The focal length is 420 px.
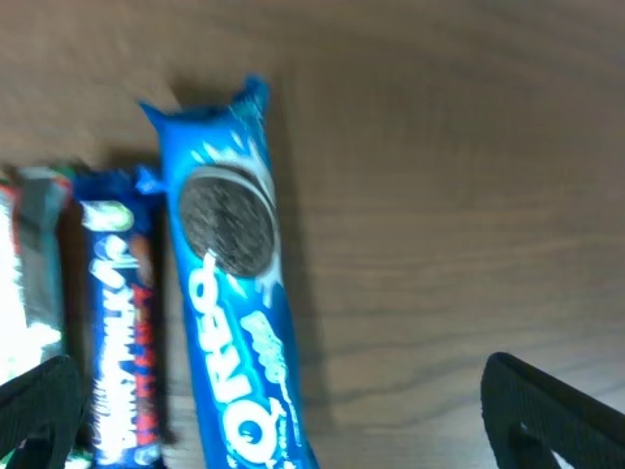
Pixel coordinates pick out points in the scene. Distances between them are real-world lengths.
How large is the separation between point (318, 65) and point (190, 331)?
5.29 inches

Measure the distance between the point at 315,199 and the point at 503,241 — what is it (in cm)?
10.4

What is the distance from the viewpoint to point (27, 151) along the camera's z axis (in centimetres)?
17.6

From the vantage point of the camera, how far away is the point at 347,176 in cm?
21.0

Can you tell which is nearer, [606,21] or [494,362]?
[494,362]

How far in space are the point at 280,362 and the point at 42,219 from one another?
0.372ft

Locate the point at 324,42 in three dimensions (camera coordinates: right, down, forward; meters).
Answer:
(0.005, -0.091, 0.200)

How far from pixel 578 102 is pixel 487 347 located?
13.8cm

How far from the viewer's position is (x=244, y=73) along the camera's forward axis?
193mm

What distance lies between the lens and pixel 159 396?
7.94 inches

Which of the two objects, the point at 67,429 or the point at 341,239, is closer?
the point at 67,429

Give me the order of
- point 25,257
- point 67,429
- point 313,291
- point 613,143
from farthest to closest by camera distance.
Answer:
point 613,143 > point 313,291 > point 25,257 > point 67,429

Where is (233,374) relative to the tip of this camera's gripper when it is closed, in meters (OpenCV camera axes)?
(-0.023, 0.022, 0.073)

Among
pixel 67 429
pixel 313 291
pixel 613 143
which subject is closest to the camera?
pixel 67 429

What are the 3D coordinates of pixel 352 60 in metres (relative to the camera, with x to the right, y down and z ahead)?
(0.019, -0.083, 0.204)

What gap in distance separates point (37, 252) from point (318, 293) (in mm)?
128

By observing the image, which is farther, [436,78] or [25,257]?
[436,78]

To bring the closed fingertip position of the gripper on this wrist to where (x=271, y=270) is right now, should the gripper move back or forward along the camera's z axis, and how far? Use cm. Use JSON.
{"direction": "forward", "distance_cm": 7.4}

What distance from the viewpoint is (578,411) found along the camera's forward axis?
2.80 inches

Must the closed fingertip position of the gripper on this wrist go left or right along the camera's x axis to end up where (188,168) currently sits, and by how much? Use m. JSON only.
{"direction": "left", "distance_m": 0.038}

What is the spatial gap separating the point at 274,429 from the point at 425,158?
5.74 inches

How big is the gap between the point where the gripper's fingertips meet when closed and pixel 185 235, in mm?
82

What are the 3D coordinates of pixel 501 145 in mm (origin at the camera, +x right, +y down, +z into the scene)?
(97, -46, 226)

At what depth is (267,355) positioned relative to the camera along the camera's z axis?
6.68 inches

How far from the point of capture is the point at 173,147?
155 mm

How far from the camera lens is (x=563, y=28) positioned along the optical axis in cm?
22.6

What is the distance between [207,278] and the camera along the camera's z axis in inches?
6.28
